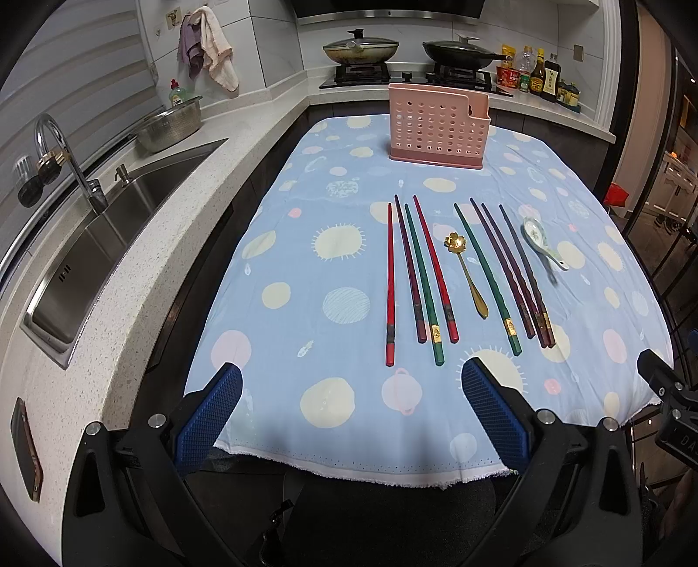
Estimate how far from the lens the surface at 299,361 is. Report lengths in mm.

About 239 millimeters.

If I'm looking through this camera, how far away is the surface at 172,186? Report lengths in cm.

Estimated at 58.1 centimeters.

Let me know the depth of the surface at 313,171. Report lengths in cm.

The surface at 313,171 sits about 45.5 centimeters away.

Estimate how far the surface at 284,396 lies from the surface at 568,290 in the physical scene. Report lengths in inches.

Around 13.7 inches.

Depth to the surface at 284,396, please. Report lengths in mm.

About 217 millimeters.

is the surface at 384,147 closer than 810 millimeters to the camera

yes

